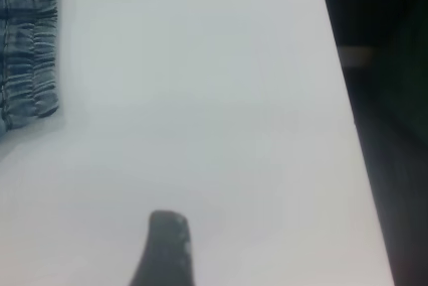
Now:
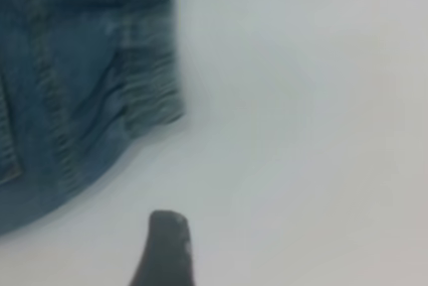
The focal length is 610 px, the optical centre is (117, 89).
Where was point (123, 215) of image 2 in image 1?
out of view
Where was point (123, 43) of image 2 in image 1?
[7, 49]
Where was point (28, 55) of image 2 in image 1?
out of view
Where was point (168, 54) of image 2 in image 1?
[49, 59]
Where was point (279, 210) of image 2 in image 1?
[143, 200]
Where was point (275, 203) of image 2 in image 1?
[140, 194]
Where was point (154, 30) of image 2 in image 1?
[38, 40]
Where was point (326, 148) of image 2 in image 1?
[188, 146]
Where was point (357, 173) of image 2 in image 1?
[214, 168]
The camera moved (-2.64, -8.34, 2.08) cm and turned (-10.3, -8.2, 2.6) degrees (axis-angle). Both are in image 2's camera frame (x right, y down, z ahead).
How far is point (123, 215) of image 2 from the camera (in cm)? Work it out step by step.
Match in image 1: out of view, so can't triangulate
Depth by eye ≈ 43.0 cm
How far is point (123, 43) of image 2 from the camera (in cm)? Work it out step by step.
Match in image 1: (7, 49)
Lens distortion: small
Without the rotation = (7, 49) rotated by (10.3, 8.2, -2.6) degrees = (90, -59)
Disparity in y = -59 - 43 = -102 px
Pixels from centre = -59 - 89 = -148 px
Depth = (focal length · move down - pixels from centre · move ahead) / disparity = (610 · (-8.34) - (-148) · 2.08) / (-102) = (-5087.4 - (-307.84)) / (-102) = -4779.56 / (-102) = 46.9 cm
